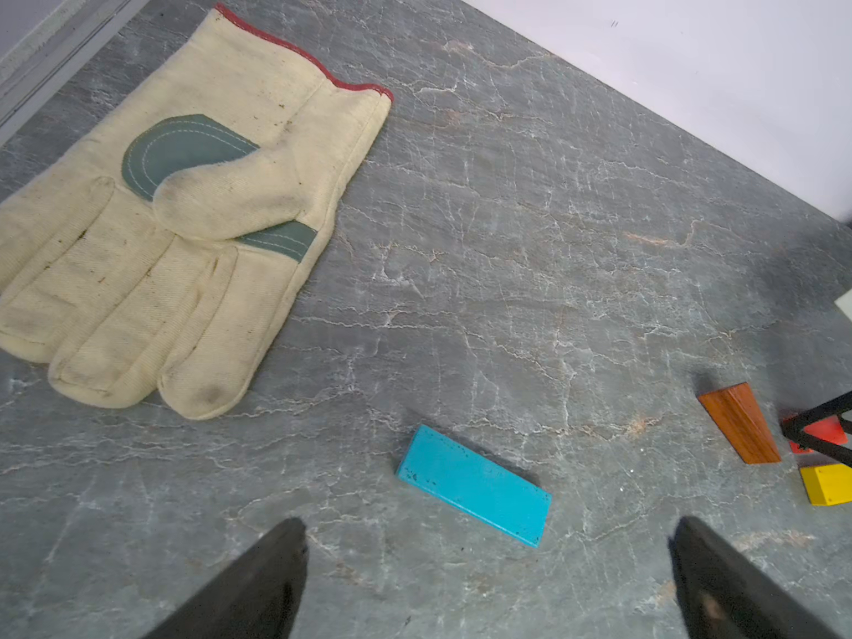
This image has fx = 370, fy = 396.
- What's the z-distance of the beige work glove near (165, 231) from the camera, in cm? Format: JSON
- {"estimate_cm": 20.4}
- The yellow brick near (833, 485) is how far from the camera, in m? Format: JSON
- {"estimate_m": 0.316}
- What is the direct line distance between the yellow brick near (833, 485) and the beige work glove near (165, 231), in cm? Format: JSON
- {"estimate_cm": 51.4}
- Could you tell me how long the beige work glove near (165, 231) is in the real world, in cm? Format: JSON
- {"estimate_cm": 24.8}
